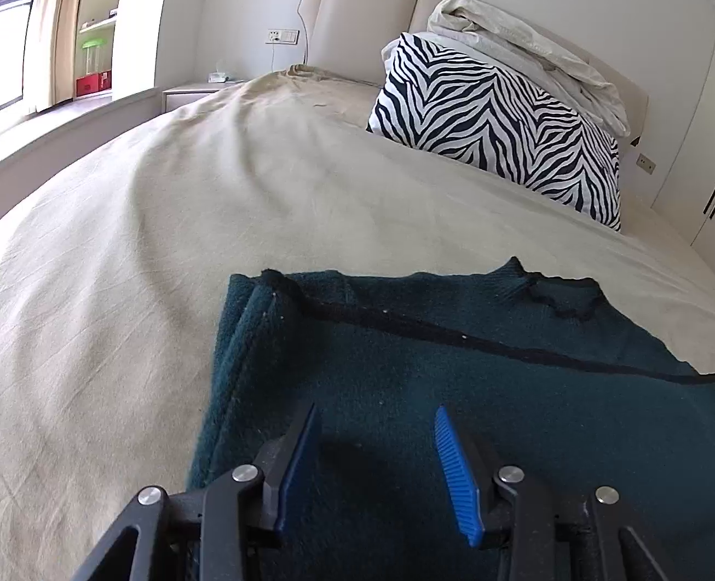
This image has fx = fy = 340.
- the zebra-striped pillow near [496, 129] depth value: 0.55 m.
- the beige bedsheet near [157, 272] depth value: 0.19 m.
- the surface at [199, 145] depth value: 0.38 m.
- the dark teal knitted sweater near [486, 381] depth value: 0.16 m.
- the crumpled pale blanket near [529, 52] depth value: 0.61 m.
